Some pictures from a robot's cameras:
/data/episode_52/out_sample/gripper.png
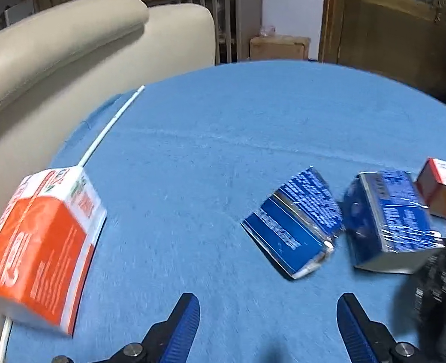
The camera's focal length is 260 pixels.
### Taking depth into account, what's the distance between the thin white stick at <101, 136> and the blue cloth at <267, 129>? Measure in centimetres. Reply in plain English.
It's about 25.4 centimetres.

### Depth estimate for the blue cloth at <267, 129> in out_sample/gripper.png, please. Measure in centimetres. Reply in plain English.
Estimated at 34.5 centimetres.

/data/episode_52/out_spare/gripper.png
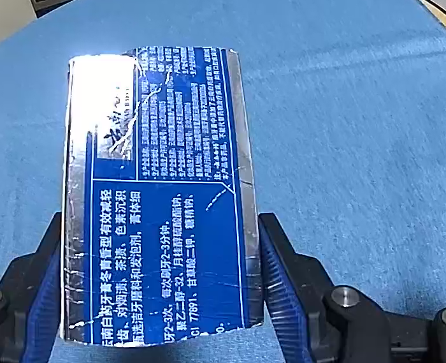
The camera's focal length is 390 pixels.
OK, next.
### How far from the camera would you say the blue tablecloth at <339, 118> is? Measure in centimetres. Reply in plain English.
It's roughly 34.8 centimetres from the lens.

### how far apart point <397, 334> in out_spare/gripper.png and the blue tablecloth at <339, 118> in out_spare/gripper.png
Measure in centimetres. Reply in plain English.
I'd say 29.4 centimetres.

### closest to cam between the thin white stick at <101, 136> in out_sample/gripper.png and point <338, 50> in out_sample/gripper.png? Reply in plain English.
That would be the thin white stick at <101, 136> in out_sample/gripper.png.

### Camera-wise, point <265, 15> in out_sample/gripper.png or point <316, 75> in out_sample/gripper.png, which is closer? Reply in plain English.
It looks like point <316, 75> in out_sample/gripper.png is nearer.

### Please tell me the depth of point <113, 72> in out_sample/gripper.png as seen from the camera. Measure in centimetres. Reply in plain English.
That's 48.6 centimetres.

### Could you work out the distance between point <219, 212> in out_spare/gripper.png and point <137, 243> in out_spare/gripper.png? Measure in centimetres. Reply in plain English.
About 2.4 centimetres, straight-line.

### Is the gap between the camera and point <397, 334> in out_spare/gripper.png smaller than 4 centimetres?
Nope

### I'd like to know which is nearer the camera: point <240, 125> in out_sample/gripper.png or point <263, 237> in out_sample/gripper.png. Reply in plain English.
That would be point <263, 237> in out_sample/gripper.png.

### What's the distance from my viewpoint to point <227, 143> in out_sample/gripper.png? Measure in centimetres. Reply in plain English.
It's 32.5 centimetres away.

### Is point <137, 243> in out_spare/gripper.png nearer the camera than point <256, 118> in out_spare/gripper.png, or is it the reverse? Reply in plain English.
That would be point <137, 243> in out_spare/gripper.png.

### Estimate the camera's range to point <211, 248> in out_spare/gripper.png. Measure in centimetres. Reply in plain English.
Point <211, 248> in out_spare/gripper.png sits about 10.7 centimetres away.

